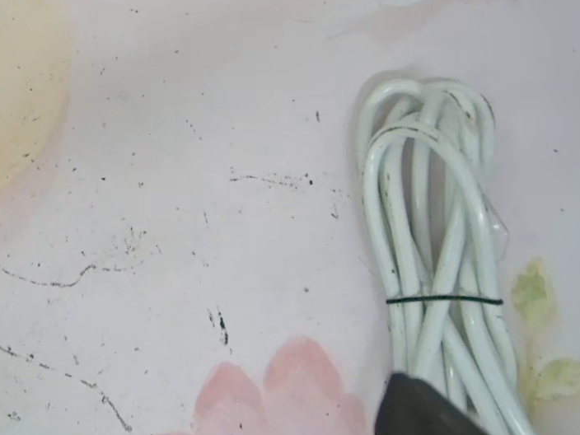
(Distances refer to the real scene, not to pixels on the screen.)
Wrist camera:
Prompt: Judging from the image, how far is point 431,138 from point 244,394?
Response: 129 millimeters.

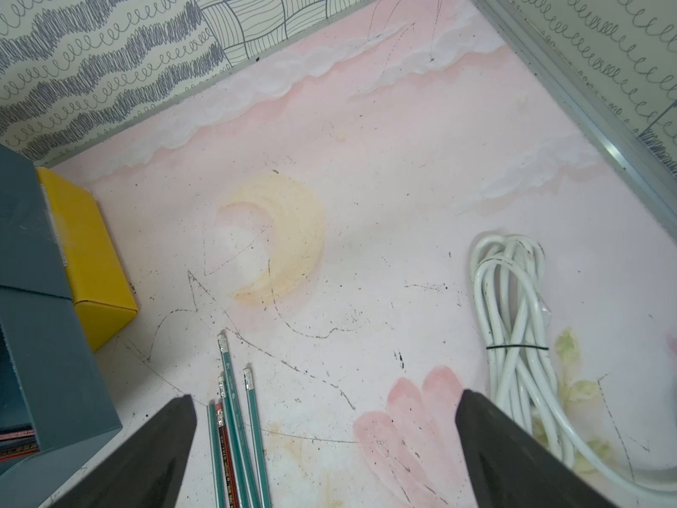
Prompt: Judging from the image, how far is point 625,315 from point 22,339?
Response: 463 millimeters.

